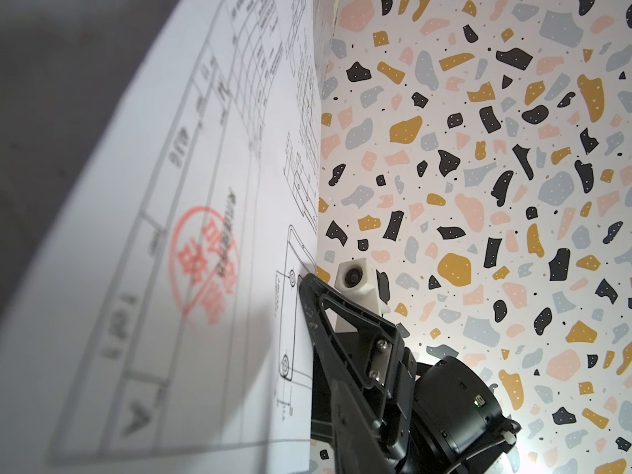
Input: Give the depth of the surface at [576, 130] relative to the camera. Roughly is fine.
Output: 19 inches
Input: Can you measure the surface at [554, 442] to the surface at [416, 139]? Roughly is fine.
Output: 23 inches
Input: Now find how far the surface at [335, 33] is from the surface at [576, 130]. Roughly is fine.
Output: 18 inches
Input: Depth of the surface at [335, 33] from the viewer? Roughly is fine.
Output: 19 inches
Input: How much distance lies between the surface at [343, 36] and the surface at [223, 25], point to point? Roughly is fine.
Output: 20 inches
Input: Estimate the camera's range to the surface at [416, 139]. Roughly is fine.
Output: 19 inches
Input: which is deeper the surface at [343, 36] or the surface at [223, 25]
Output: the surface at [343, 36]
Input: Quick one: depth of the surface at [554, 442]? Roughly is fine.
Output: 20 inches
